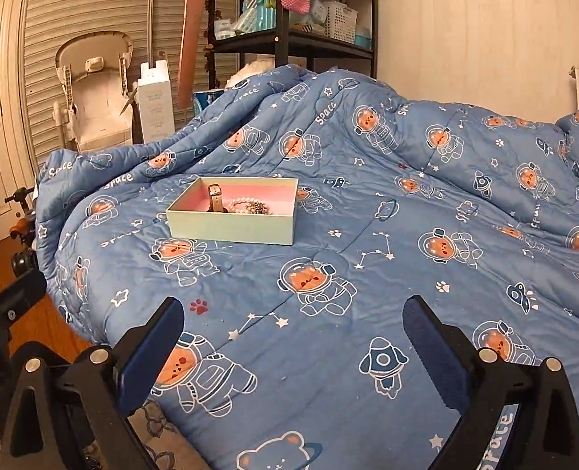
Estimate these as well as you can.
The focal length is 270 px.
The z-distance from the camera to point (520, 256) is thirty-two centimetres.
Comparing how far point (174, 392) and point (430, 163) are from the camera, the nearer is point (174, 392).
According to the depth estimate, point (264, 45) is ninety-two centimetres from the camera.
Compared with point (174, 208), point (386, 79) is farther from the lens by ninety centimetres.
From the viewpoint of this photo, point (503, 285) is thirty centimetres away.
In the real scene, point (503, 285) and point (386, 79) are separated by one hundred forty-three centimetres, point to point.
